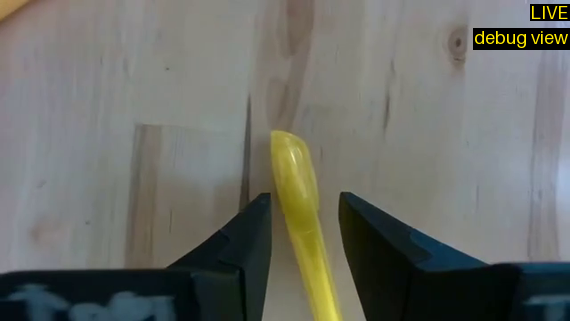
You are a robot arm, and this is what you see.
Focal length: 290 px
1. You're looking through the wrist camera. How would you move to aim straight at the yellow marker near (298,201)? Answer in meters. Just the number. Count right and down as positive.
[-0.005, -0.001]
